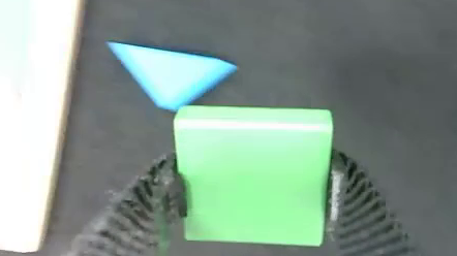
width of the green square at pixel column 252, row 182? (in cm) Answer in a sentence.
The breadth of the green square at pixel column 252, row 182 is about 3.8 centimetres.
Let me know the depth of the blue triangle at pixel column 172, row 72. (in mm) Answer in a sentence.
The depth of the blue triangle at pixel column 172, row 72 is 204 millimetres.
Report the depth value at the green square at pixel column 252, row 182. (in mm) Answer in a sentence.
The green square at pixel column 252, row 182 lies at roughly 120 millimetres from the camera.
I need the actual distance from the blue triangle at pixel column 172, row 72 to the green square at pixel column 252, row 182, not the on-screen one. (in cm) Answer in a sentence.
From the blue triangle at pixel column 172, row 72 to the green square at pixel column 252, row 182 it is 9.7 centimetres.
